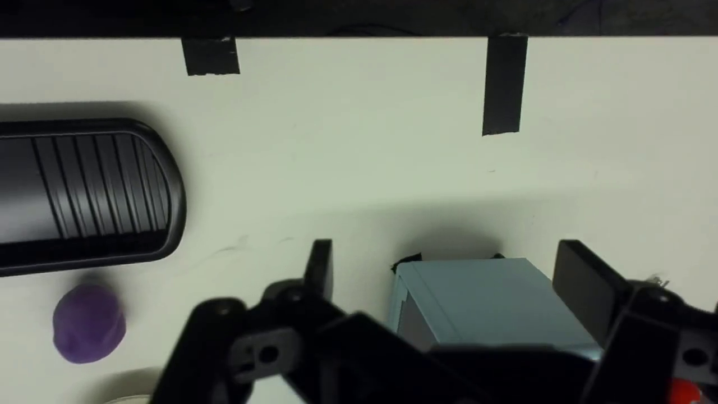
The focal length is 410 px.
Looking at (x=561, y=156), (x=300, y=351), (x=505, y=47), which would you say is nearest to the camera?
(x=300, y=351)

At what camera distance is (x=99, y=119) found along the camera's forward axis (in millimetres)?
386

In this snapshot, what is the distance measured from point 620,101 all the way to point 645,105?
41 millimetres

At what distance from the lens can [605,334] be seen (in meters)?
0.127

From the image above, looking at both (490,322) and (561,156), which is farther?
(561,156)

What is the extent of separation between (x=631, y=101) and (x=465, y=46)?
247 mm

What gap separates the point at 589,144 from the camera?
0.537 m

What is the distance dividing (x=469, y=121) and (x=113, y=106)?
375 millimetres

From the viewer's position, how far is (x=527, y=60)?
47.2 cm

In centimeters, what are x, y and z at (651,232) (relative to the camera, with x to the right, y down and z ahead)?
(44.2, 4.3, 62.9)

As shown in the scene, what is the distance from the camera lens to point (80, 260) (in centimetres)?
42.2

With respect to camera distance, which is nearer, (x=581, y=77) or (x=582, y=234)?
(x=581, y=77)

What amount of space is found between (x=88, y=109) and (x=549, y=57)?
1.610 ft

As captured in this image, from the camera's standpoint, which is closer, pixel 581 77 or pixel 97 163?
pixel 97 163

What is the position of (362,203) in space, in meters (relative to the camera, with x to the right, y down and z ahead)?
(0.001, 0.000, 0.495)

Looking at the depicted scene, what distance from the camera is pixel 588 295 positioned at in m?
0.135

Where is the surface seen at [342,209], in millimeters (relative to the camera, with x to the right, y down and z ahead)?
(-23, 7, 492)

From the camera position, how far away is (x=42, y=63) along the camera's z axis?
14.50 inches

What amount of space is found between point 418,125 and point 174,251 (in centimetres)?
31.1

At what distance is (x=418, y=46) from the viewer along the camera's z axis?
43.7 cm

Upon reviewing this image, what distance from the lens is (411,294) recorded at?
0.450 metres

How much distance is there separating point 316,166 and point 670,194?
1.729ft

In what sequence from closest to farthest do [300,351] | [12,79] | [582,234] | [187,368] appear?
[187,368]
[300,351]
[12,79]
[582,234]
